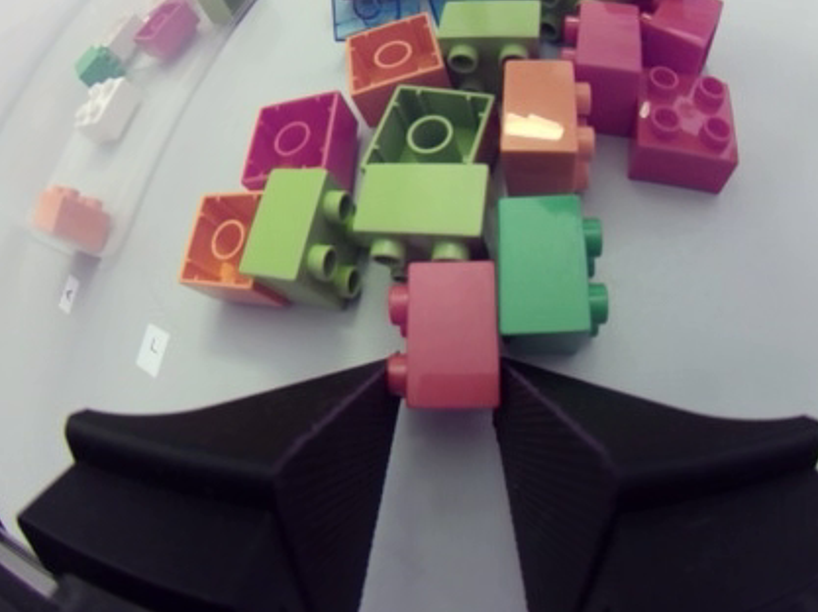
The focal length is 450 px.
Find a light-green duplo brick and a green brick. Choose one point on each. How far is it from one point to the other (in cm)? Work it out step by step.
Light-green duplo brick: at (491, 28), depth ≈ 12.3 cm
Green brick: at (552, 305), depth ≈ 9.0 cm
Gap across the image ≈ 7.9 cm
Depth gap = 12.3 - 9.0 = 3.3 cm
Total distance = √(gap across the image² + depth gap²) = √(7.9² + 3.3²) = 8.6 cm
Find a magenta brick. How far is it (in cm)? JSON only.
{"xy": [683, 153], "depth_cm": 11.0}
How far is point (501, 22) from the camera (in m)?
0.123
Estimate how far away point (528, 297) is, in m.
0.092
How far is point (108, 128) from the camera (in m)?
0.145
